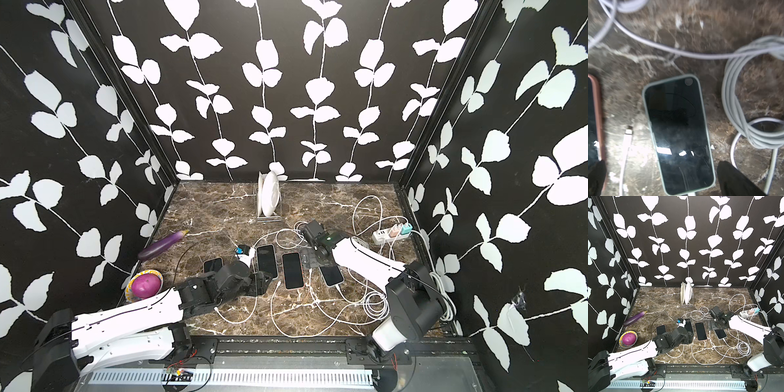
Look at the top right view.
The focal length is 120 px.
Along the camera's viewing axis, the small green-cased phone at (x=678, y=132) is 15.3 cm out.
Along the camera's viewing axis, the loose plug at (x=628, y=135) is 14.2 cm out.
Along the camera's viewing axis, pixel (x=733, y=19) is 16.9 cm out.
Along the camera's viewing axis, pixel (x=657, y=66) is 14.7 cm out.
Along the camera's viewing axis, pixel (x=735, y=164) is 19.2 cm out.
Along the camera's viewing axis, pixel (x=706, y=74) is 16.7 cm out.
